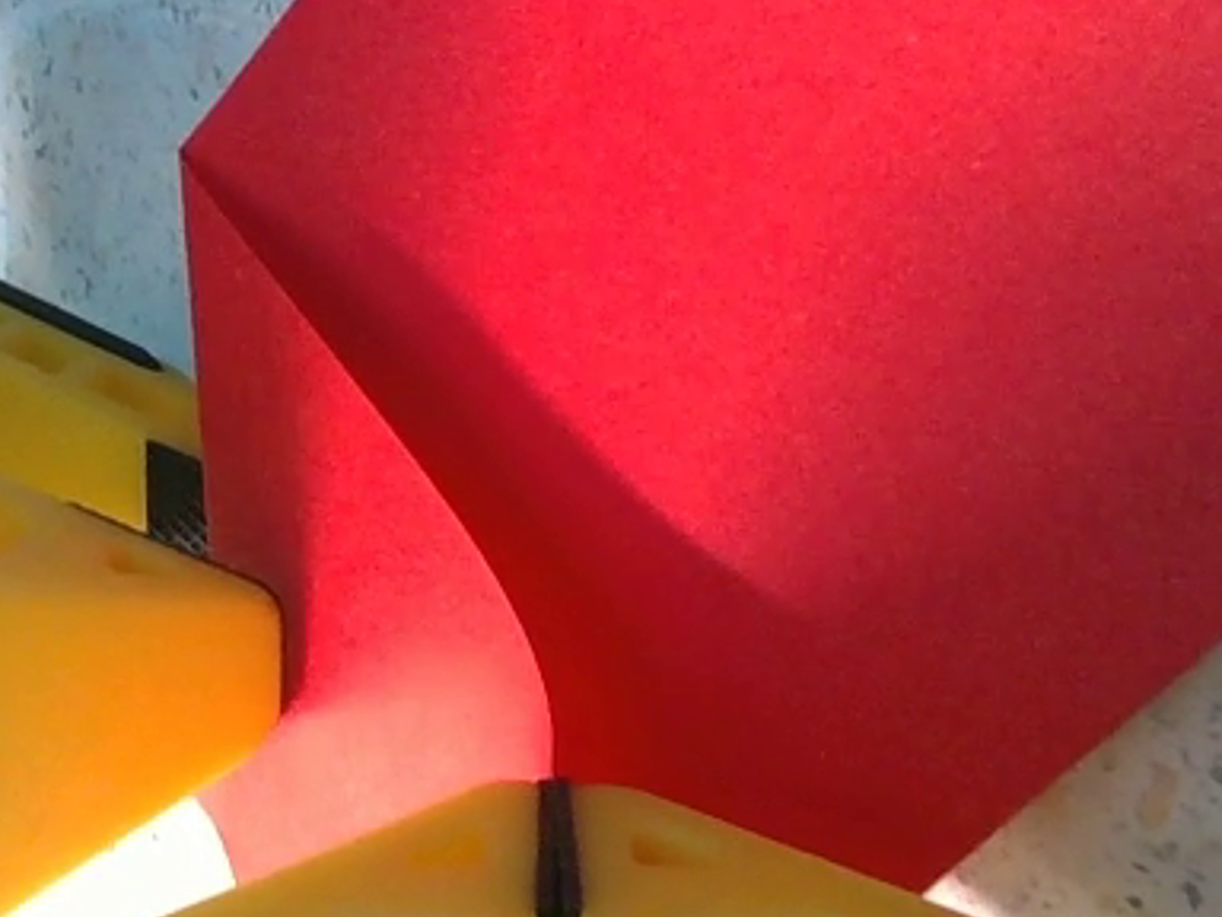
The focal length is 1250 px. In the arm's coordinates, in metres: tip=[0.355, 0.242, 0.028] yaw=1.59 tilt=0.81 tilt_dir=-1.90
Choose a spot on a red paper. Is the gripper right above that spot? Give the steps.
Red paper: pixel (886, 176)
Where the gripper would land: (682, 771)
Error right in the image ≈ 0.015 m
Error up in the image ≈ 0.049 m
Image right, in the arm's axes = (cos(yaw), sin(yaw)) = (cos(1.59), sin(1.59)) = (-0.019, 1.000)
Image up, in the arm's axes = (-sin(yaw), cos(yaw)) = (-1.000, -0.019)
Move = error right * image right + error up * image up = 0.015 * (-0.019, 1.000) + 0.049 * (-1.000, -0.019) = (-0.049, 0.014) m
New position = tip + move = (0.355, 0.242) + (-0.049, 0.014) = (0.306, 0.256) m
Length of the move = sqrt((-0.049)^2 + 0.014^2) = 0.051 m
Lined up (within 0.02 m)? 0.051 >= 0.02, so no
